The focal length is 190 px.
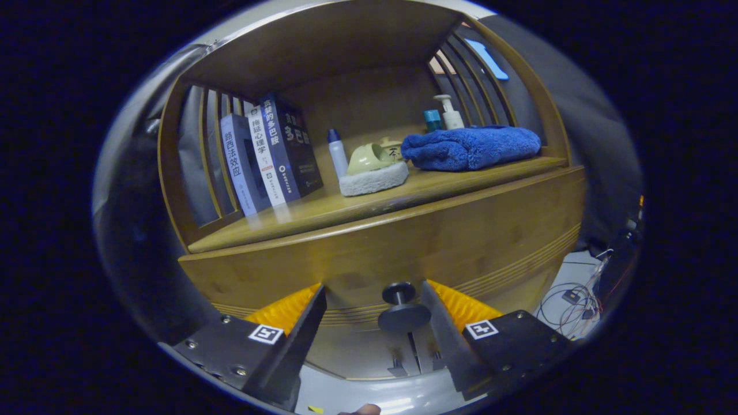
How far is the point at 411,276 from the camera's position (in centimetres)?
14.3

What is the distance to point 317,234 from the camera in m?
0.138

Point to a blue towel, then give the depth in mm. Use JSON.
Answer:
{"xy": [470, 147], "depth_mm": 160}

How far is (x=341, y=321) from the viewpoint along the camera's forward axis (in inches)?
5.97

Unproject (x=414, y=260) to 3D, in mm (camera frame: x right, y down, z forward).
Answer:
(32, 40, 139)

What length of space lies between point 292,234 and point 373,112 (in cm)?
43.3

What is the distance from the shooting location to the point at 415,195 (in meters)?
0.149

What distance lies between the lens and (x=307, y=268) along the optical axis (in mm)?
140

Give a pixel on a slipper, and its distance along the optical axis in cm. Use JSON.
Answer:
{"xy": [373, 170], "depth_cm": 19.1}

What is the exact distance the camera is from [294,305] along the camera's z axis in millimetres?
104

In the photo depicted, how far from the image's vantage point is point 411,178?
8.65 inches

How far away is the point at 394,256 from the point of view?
0.453 feet

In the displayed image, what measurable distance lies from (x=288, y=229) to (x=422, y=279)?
125 millimetres

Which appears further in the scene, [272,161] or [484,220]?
[272,161]

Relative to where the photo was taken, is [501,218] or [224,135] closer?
[501,218]

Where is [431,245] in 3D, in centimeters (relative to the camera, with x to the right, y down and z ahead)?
(4.4, 2.6, 13.7)

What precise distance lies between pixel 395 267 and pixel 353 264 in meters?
0.032

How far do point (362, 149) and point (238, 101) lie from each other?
440 mm

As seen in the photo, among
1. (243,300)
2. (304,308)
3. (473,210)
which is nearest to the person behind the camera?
(304,308)
